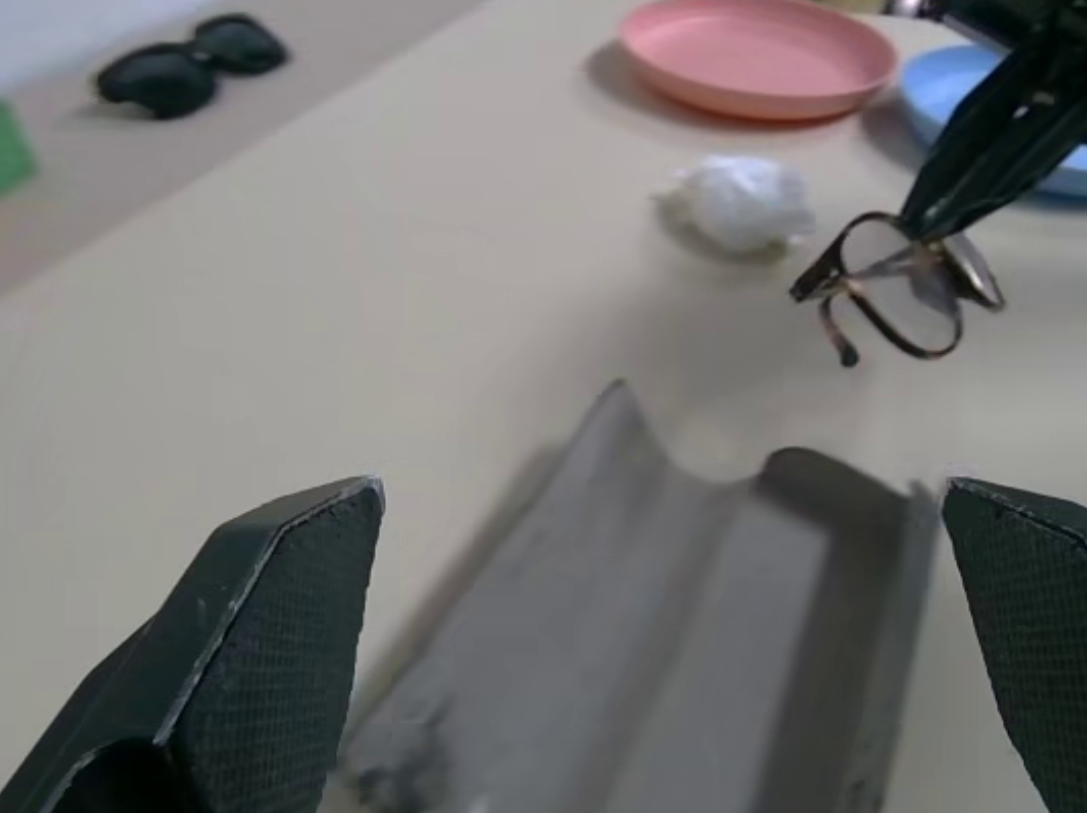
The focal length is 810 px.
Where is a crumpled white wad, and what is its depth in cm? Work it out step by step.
Position in the image: (745, 204)
Endpoints: (736, 157), (736, 255)
Apparent size = 255 - 157 = 98 px
Physical size ≈ 4.9 cm
Distance = focal length × physical size / apparent size = 810 × 4.9 / 98 = 40.5 cm
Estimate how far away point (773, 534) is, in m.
0.264
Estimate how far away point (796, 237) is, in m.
0.378
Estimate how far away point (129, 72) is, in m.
0.471
